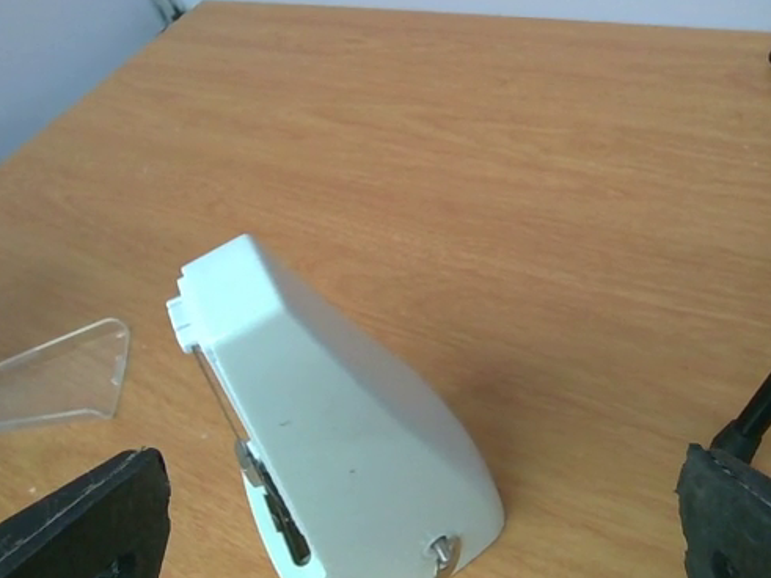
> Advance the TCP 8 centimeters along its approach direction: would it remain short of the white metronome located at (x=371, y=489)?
yep
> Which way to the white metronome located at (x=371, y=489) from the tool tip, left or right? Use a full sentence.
To grasp the white metronome located at (x=371, y=489), the jaws have to slide left.
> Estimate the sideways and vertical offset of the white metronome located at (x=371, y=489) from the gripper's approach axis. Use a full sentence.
To center the white metronome located at (x=371, y=489) on the tool axis, the gripper moves 1.9 centimeters to the left and 10.6 centimeters down.
